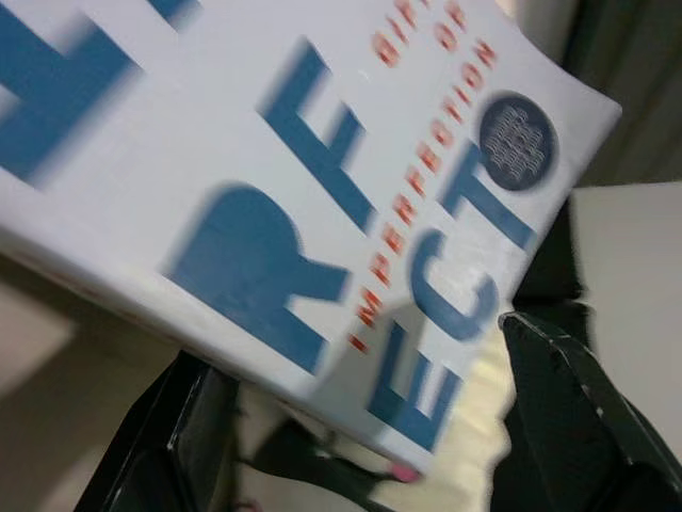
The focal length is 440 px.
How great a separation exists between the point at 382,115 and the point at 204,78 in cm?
4.3

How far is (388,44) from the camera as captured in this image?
10.6 cm

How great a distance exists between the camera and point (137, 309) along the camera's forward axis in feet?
0.23

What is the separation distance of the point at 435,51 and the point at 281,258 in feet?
0.24

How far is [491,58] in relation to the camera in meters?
0.12

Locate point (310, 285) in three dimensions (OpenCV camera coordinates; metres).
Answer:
(-0.006, 0.007, 0.086)

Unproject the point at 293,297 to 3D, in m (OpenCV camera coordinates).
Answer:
(-0.009, 0.008, 0.082)

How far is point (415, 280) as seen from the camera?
0.10m

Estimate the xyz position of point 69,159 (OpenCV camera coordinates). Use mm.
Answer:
(-40, -14, 64)

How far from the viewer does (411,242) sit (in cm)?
10.5

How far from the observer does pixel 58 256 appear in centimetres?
6.3

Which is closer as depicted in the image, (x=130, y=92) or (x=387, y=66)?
(x=130, y=92)

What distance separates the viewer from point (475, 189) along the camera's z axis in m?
0.12

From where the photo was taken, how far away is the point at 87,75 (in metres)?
0.07

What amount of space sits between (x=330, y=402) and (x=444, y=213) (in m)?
0.06

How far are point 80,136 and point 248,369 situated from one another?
46 millimetres

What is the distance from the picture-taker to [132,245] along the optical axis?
6.7 cm

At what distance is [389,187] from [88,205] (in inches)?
2.40

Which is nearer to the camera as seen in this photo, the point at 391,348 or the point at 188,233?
the point at 188,233

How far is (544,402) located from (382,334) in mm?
36
